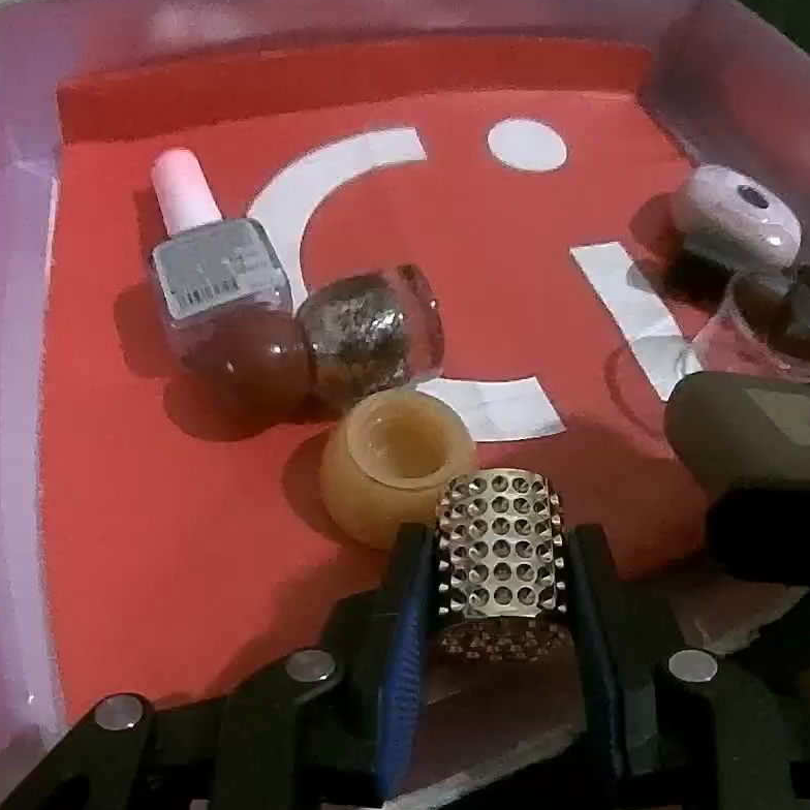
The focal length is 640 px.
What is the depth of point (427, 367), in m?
0.156
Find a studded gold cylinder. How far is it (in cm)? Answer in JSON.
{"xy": [499, 562], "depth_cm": 10.7}
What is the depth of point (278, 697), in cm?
7.0
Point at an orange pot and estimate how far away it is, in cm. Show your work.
Pixel: (396, 469)
Edge pixels: (333, 524), (449, 408)
Apparent size = sqrt((449 - 333)^2 + (524 - 408)^2) = 164 px
Actual size ≈ 3.6 cm
Depth = focal length * actual size / apparent size = 640 * 3.6 / 164 = 14.0 cm
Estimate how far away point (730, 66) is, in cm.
26.1
